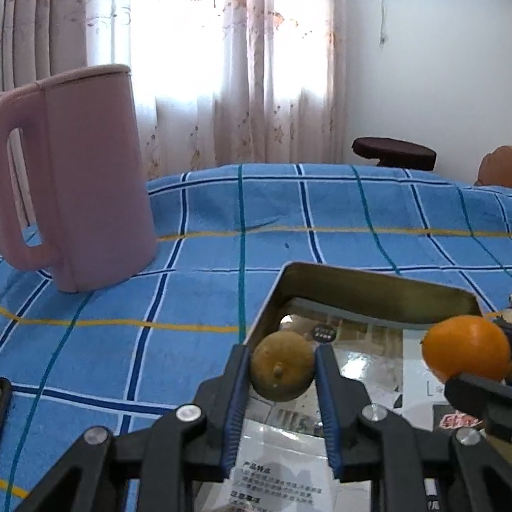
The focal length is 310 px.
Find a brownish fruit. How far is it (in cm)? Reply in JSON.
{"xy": [280, 369], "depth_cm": 10.6}
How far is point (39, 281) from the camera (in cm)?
27.5
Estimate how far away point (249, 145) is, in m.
1.31
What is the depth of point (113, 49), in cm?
64.7
